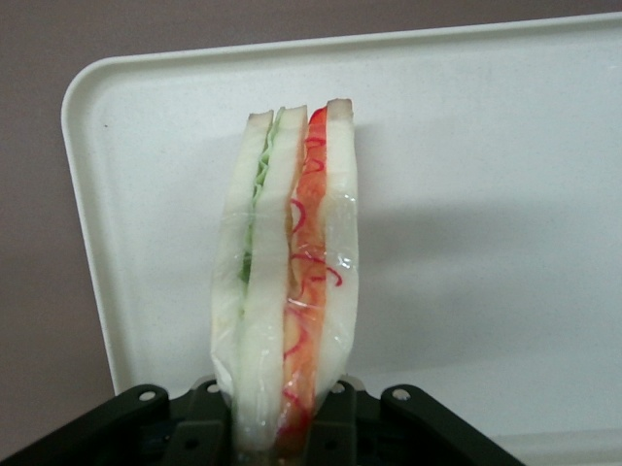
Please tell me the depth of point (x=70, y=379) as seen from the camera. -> 0.241 m.
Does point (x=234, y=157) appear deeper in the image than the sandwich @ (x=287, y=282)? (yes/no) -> Yes.
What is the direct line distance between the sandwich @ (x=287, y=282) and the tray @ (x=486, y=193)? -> 0.152 m.
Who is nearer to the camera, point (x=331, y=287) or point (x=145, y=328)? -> Point (x=331, y=287).
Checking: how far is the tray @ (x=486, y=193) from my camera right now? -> 0.215 m.
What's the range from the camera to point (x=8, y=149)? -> 0.214 m.
